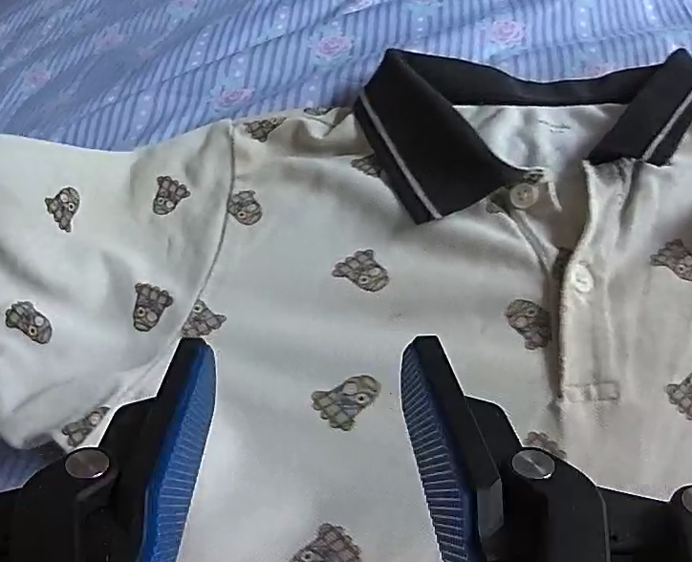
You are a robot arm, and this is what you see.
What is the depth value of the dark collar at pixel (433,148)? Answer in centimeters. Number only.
24.2

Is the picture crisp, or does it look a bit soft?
It looks a bit soft, with fine details slightly smudged.

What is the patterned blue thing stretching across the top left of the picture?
A floral, striped fabric

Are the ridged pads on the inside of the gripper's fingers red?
No, they're blue.

